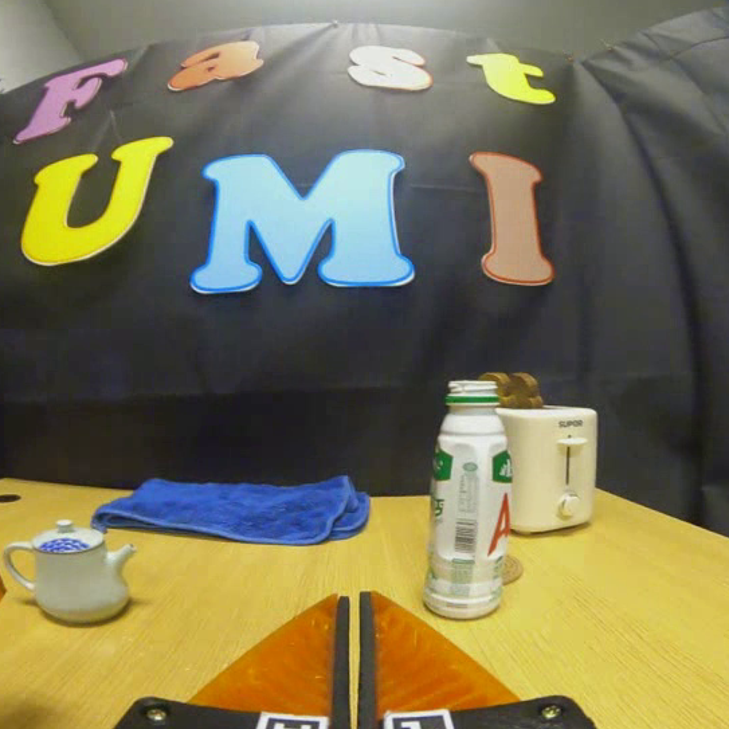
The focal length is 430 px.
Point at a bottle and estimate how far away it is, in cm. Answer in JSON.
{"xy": [470, 459], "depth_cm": 27.8}
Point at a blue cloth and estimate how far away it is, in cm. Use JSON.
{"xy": [249, 513], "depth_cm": 49.7}
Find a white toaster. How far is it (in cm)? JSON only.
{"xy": [553, 432], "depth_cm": 44.4}
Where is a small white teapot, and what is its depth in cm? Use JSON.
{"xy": [82, 590], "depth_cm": 24.9}
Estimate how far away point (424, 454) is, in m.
0.67
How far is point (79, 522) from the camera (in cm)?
47.9
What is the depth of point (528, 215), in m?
0.66
